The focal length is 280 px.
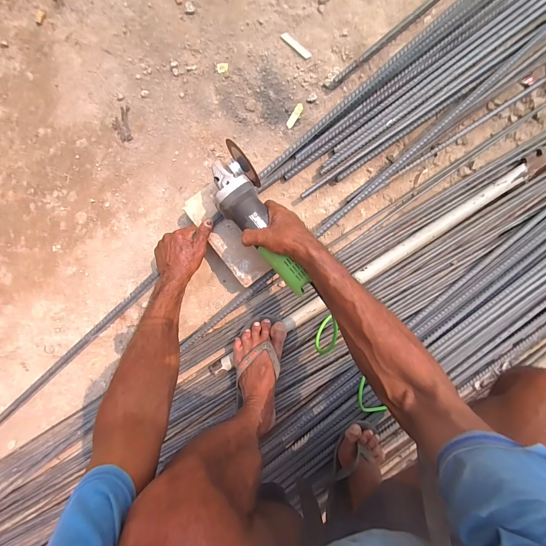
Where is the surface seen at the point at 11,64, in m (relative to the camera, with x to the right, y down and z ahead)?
(-0.598, -0.477, 0.642)

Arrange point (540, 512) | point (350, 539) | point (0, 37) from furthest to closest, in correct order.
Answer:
point (0, 37), point (350, 539), point (540, 512)

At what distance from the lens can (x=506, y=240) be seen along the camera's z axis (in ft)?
1.99

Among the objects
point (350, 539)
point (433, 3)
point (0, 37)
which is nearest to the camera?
point (350, 539)

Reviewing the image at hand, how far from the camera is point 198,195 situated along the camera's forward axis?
56.1 cm

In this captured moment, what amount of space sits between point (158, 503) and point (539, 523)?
25.1 centimetres

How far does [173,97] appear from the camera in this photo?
0.62 metres

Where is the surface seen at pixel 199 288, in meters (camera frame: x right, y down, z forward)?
(-0.167, 0.036, 0.635)

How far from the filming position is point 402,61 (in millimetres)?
581

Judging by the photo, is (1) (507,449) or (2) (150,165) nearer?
(1) (507,449)

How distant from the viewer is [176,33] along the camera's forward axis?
1.989 feet

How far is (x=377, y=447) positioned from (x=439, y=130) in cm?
68.5

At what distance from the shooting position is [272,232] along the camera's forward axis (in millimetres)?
427

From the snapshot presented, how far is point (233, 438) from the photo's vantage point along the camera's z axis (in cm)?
34.8

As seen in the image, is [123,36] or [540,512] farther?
[123,36]

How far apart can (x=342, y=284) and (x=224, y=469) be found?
0.24 m

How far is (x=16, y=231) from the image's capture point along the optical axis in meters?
0.66

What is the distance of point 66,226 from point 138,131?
0.28 m

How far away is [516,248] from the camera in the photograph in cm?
59.3

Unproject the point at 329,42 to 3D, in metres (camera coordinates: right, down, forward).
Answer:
(0.120, -0.487, 0.592)

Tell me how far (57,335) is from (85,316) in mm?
76

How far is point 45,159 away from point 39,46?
0.25 meters
